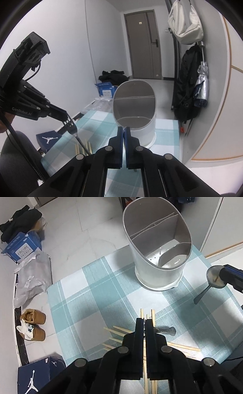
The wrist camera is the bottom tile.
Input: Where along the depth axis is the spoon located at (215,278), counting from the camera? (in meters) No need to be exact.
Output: 0.14
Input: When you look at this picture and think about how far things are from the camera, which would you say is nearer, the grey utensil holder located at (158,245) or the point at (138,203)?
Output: point at (138,203)
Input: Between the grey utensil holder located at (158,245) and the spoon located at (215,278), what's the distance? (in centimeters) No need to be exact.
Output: 14
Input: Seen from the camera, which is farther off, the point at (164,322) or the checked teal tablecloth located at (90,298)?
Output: checked teal tablecloth located at (90,298)
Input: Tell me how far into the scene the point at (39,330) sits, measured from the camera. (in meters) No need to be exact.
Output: 0.75
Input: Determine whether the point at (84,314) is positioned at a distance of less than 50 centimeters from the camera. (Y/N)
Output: Y
